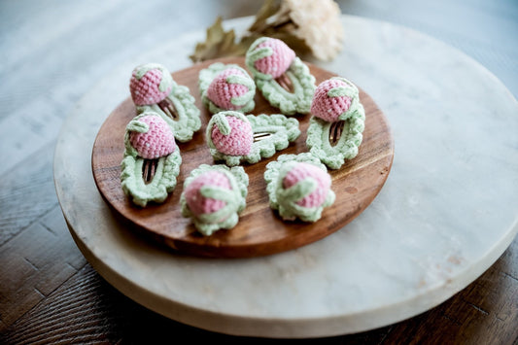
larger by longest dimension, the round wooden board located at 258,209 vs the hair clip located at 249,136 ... The round wooden board.
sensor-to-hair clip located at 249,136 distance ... 18.6 inches.
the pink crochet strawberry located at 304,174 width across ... 1.1 inches.
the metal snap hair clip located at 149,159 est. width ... 1.5 inches.
